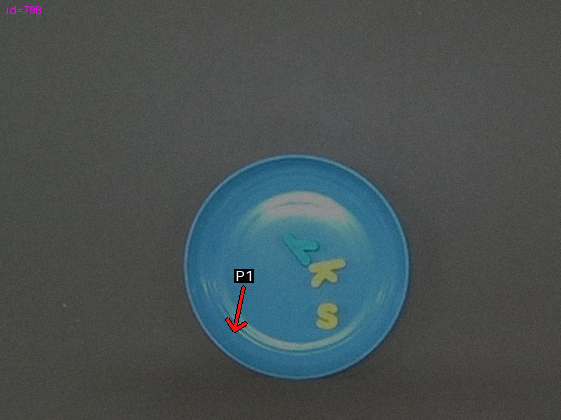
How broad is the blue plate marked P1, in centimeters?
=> 20cm.
